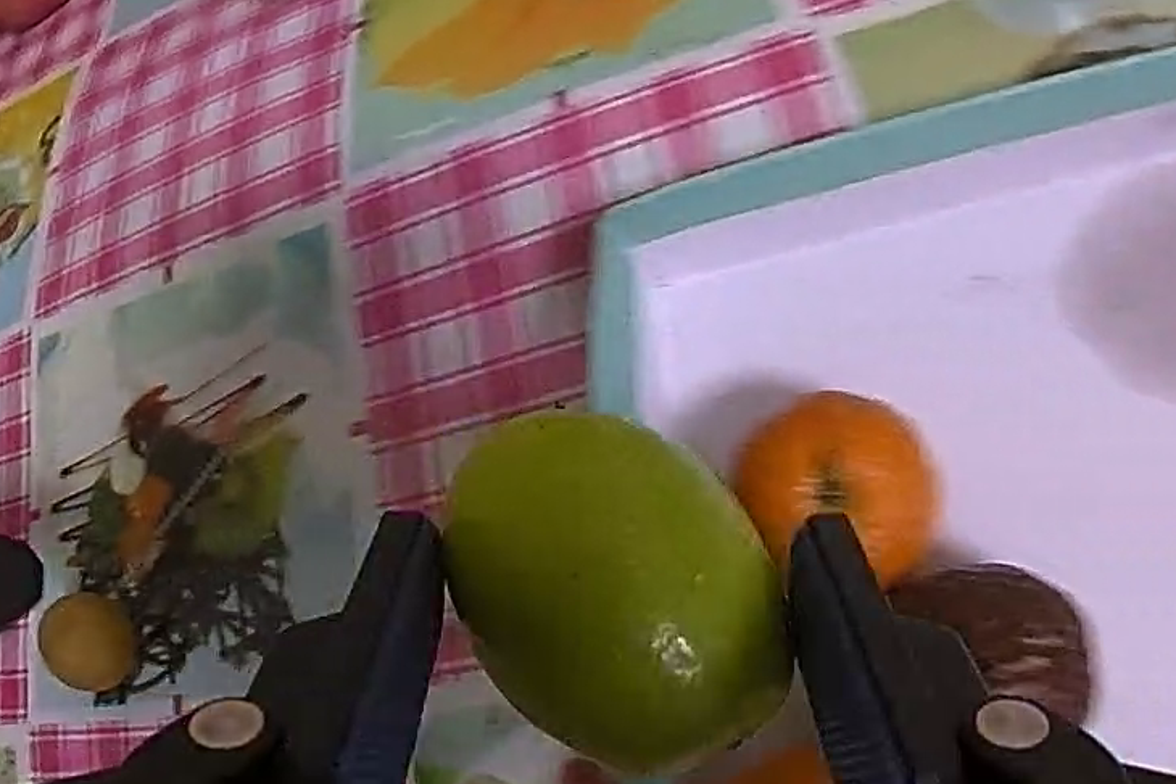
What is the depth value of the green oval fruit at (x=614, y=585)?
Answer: about 10.6 centimeters
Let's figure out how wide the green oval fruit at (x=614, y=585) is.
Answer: about 3.7 centimeters
